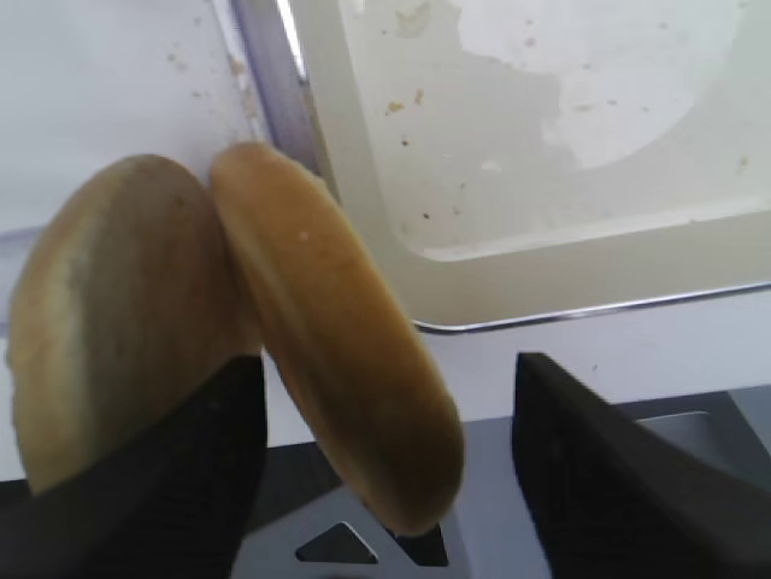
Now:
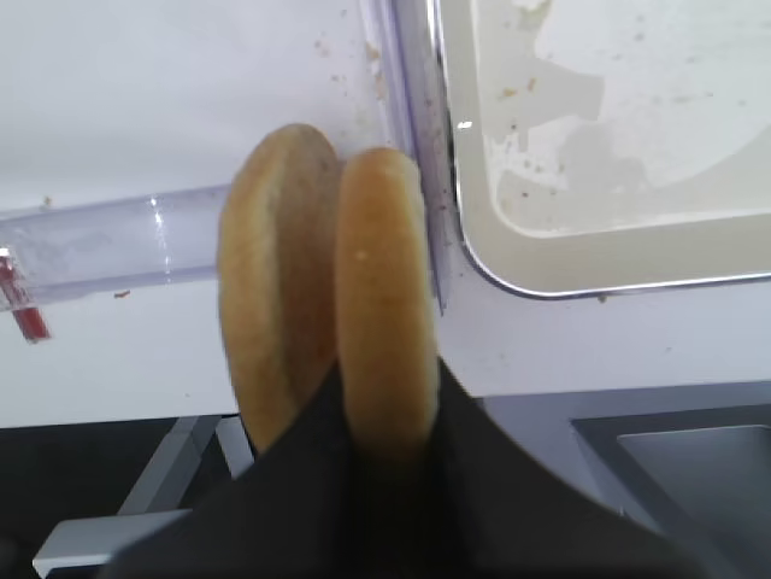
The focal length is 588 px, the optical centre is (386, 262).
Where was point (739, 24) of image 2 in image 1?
[641, 22]
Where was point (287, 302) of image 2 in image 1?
[104, 395]
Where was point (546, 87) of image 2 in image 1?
[436, 98]
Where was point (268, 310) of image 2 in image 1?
[73, 413]
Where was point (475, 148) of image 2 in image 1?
[365, 169]
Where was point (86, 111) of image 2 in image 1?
out of view
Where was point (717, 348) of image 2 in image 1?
[641, 363]
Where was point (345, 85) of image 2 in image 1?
[209, 102]
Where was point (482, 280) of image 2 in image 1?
hidden
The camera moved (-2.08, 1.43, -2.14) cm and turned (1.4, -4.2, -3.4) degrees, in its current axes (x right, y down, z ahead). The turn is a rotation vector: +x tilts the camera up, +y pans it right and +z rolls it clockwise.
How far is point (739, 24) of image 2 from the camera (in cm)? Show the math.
Match in image 1: (641, 22)
Lens distortion: small
Without the rotation = (641, 22) rotated by (-1.4, 4.2, 3.4) degrees = (705, 47)
Shift in x = 705 - 739 = -34 px
Pixels from centre = 705 - 386 = 319 px
Depth = (focal length × move right - pixels from centre × move ahead) / shift = (588 × (-2.08) - 319 × (-2.14)) / (-34) = (-1223.04 - (-682.66)) / (-34) = -540.38 / (-34) = 15.9 cm
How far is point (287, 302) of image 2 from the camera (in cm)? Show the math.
Match in image 1: (104, 395)
Lens distortion: small
Without the rotation = (104, 395) rotated by (-1.4, 4.2, 3.4) degrees = (146, 390)
Shift in x = 146 - 287 = -141 px
Pixels from centre = 146 - 386 = -240 px
Depth = (focal length × move right - pixels from centre × move ahead) / shift = (588 × (-2.08) - (-240) × (-2.14)) / (-141) = (-1223.04 - 513.6) / (-141) = -1736.64 / (-141) = 12.3 cm
